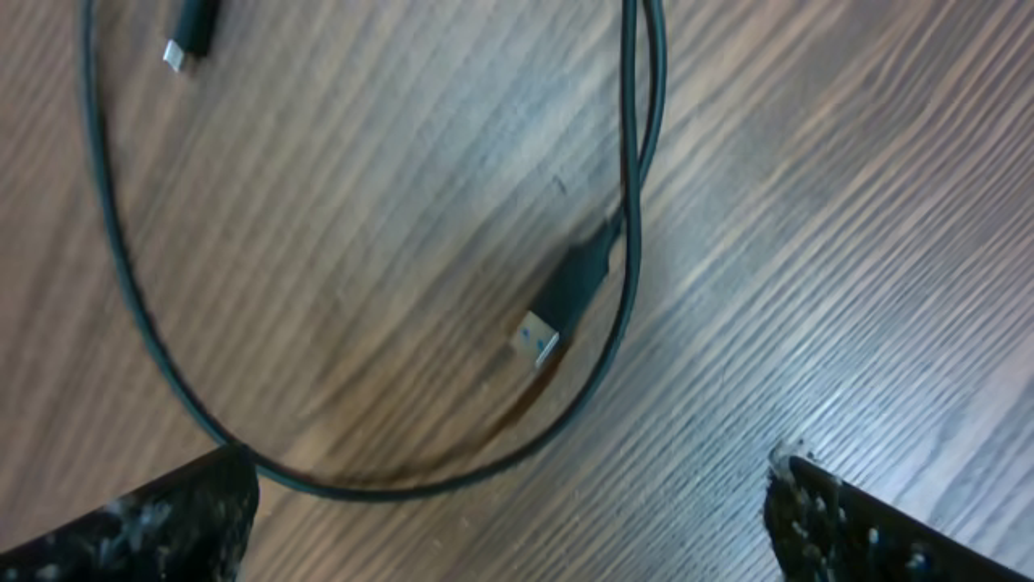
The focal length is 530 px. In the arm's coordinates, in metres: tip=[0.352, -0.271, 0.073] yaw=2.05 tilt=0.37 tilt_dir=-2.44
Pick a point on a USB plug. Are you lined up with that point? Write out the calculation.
USB plug: pixel (566, 296)
Where the gripper would land: (535, 373)
Offset right in the image ≈ 0.010 m
Offset up in the image ≈ 0.025 m
Image right, in the arm's axes = (cos(yaw), sin(yaw)) = (cos(2.05), sin(2.05)) = (-0.461, 0.887)
Image up, in the arm's axes = (-sin(yaw), cos(yaw)) = (-0.887, -0.461)
Move = offset right × image right + offset up × image up = 0.010 × (-0.461, 0.887) + 0.025 × (-0.887, -0.461) = (-0.027, -0.003) m
Target = tip + move = (0.352, -0.271) + (-0.027, -0.003) = (0.325, -0.274) m
Distance to move = √((-0.027)² + (-0.003)²) = 0.027 m
Lined up (within 0.02 m)? 0.027 ≥ 0.02, so no
